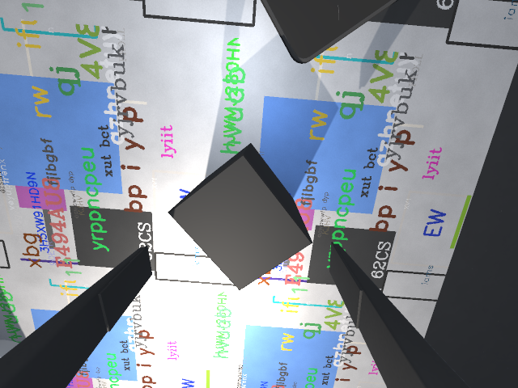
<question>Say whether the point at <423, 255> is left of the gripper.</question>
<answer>no</answer>
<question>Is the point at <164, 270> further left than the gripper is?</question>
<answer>yes</answer>
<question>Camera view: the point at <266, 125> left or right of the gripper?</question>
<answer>For the point at <266, 125>, it's right.</answer>
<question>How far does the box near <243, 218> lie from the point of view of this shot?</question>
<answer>Maybe 12.7 centimeters.</answer>
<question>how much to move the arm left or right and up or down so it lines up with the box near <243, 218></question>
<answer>0.1 centimeters right and 1.3 centimeters up, then it's aligned.</answer>
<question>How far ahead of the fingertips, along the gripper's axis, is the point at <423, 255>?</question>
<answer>I'd say 10.3 centimeters.</answer>
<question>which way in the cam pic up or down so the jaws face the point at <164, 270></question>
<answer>I'd say down.</answer>
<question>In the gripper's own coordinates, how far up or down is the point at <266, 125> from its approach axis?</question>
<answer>Target offset 6.2 centimeters up.</answer>
